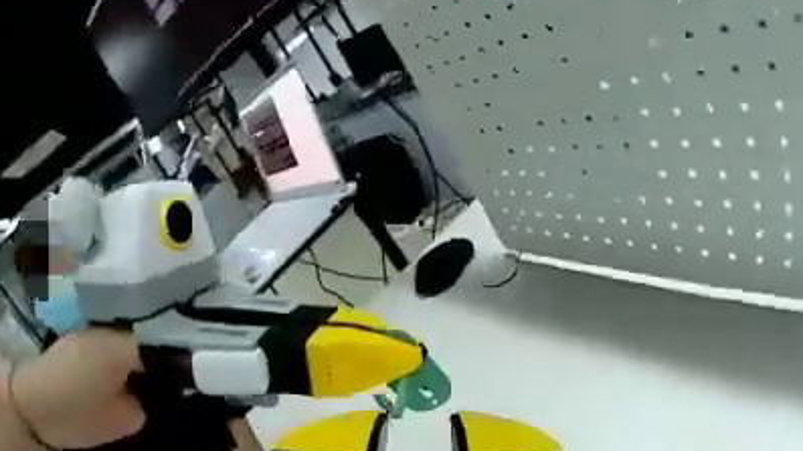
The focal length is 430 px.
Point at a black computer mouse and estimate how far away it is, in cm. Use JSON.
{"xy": [441, 265], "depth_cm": 58.4}
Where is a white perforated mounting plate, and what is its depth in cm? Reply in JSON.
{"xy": [739, 128], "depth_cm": 21.7}
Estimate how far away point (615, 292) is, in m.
0.388
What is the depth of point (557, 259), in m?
0.480
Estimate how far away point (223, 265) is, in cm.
80.7
